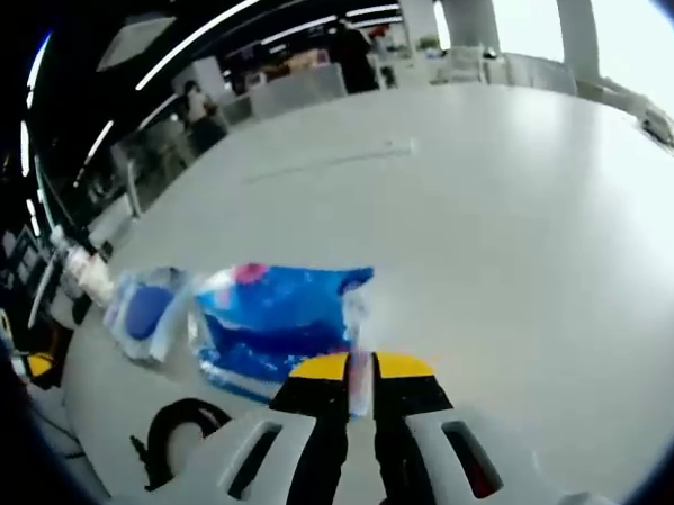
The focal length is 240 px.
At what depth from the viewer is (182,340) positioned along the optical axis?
0.602 ft

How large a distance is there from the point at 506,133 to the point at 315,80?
2.738 ft

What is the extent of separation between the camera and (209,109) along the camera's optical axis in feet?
8.315

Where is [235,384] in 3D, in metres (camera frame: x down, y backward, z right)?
(0.093, -0.140, -0.073)

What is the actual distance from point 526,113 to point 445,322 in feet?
1.771

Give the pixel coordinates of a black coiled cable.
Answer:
(176,433)

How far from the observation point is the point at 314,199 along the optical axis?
10.87 inches

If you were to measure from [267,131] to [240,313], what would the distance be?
0.688 m

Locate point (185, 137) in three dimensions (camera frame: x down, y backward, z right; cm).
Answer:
(-178.2, -290.7, -244.8)

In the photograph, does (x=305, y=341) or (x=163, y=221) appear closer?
(x=305, y=341)

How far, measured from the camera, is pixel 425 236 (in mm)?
188

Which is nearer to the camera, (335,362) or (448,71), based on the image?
(335,362)

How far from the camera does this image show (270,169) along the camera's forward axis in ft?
1.292

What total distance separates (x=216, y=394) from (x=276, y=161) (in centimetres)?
39.3

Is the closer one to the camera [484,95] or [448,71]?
[484,95]

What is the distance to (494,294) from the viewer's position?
0.135 m

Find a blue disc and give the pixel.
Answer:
[143,310]

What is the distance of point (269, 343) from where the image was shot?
0.146 m

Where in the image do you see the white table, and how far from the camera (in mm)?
(522,240), 153 mm

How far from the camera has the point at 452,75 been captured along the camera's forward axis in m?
2.060
